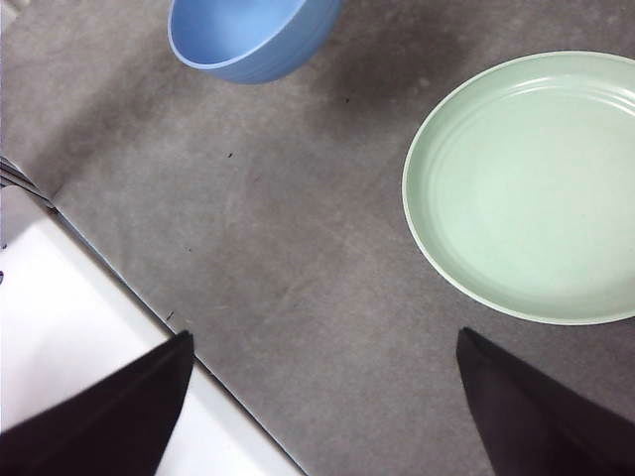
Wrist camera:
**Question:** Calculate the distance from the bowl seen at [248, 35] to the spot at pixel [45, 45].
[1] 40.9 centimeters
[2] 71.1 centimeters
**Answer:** [1]

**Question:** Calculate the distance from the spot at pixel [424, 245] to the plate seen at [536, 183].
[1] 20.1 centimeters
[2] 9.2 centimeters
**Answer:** [2]

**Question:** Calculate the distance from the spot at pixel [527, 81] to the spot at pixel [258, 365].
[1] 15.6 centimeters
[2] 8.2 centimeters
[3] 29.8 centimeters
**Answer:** [3]

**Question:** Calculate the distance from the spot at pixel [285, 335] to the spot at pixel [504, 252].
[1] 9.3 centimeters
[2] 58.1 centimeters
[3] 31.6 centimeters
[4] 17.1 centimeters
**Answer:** [4]

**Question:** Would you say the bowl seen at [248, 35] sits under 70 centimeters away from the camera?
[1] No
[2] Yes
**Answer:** [2]

